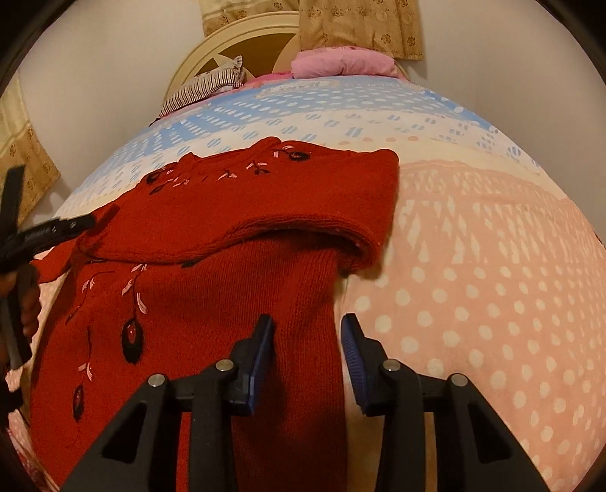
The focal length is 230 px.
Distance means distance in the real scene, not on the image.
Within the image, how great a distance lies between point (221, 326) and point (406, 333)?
0.097m

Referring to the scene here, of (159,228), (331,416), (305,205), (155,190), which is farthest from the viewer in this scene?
(155,190)

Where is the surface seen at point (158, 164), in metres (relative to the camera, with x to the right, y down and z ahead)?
(-0.294, -0.193, 0.369)

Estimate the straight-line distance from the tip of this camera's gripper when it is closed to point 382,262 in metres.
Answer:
0.060

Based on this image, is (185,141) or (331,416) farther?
(185,141)

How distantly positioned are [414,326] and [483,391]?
5.5cm

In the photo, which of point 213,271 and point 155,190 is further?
point 155,190

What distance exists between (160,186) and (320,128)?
0.843 ft

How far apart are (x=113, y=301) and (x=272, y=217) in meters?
0.131

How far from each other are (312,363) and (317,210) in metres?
0.083

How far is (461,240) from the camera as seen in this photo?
146mm

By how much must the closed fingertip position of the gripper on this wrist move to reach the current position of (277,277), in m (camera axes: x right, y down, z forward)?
(-0.016, -0.028, -0.006)

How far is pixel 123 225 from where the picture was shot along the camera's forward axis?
0.216 meters

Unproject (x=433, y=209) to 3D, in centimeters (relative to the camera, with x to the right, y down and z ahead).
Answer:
(10.9, -4.4, 17.3)

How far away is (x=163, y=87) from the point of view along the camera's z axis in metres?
1.267

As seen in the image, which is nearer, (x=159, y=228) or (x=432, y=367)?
(x=432, y=367)

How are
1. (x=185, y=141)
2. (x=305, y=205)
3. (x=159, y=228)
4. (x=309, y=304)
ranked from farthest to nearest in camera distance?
(x=185, y=141)
(x=159, y=228)
(x=305, y=205)
(x=309, y=304)

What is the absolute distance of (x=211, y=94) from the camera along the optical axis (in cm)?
110.7

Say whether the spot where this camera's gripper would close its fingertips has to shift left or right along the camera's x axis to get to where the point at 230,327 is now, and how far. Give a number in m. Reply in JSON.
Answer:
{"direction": "left", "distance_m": 0.041}

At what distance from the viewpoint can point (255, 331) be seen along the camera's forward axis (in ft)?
0.317

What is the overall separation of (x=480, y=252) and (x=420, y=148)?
0.177m

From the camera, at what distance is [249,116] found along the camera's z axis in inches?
18.28

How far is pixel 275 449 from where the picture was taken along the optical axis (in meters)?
0.077

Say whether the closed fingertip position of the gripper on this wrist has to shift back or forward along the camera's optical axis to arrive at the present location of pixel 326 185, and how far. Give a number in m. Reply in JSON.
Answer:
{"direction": "forward", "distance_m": 0.051}

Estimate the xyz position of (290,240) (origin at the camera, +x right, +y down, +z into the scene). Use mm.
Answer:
(-8, -12, 131)

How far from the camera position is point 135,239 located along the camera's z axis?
18.3cm

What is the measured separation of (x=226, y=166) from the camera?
269 mm
